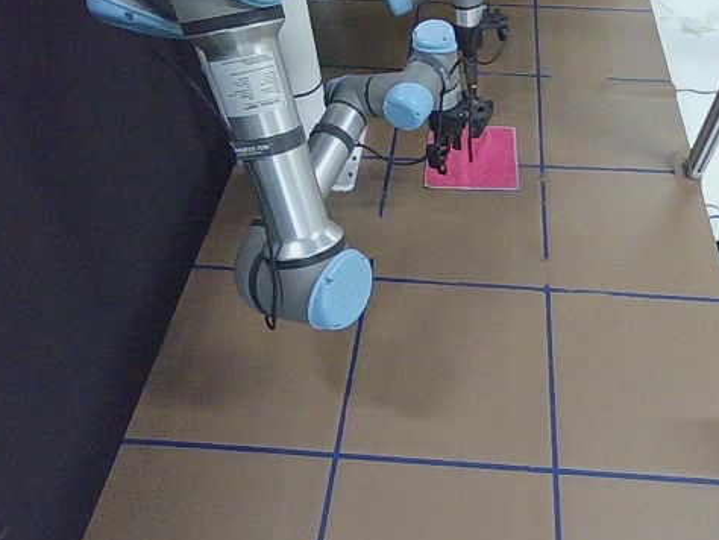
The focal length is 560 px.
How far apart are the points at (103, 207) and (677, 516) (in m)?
1.177
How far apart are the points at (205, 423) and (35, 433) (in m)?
0.262
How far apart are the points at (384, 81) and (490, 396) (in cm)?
61.2
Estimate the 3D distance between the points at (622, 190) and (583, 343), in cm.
47.9
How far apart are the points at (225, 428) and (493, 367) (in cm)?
52.9
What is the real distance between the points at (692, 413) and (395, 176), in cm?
88.4
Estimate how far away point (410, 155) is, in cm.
148.9
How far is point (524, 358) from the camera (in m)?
1.140
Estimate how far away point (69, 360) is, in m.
0.997
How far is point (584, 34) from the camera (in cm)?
184.8
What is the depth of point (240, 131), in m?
0.675
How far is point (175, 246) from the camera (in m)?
1.372
